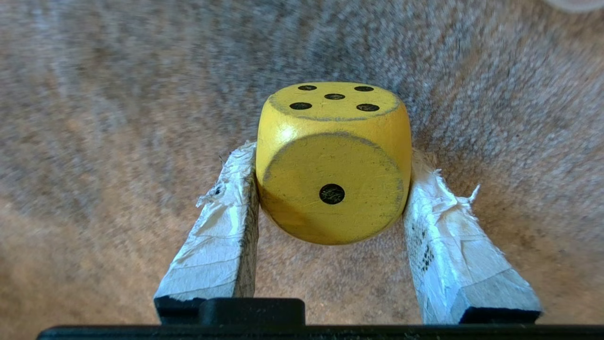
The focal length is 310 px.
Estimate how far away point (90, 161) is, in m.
0.192
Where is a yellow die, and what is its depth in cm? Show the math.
Pixel: (334, 149)
Edge pixels: (256, 163), (410, 163)
Apparent span = 410 - 256 = 154 px
True span ≈ 5.8 cm
Depth = focal length * true span / apparent span = 310 * 5.8 / 154 = 11.7 cm
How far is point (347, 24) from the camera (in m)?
0.136
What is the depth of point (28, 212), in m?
0.222
